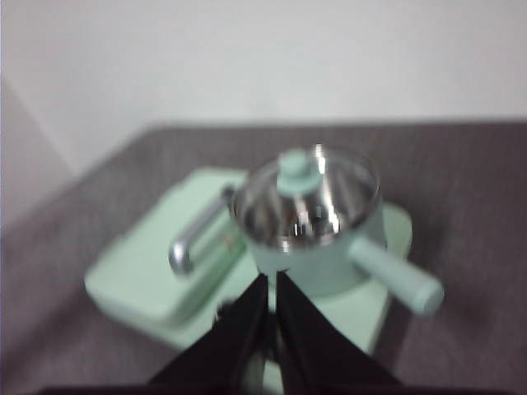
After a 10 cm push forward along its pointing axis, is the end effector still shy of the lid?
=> Yes
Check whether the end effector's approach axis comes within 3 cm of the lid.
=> No
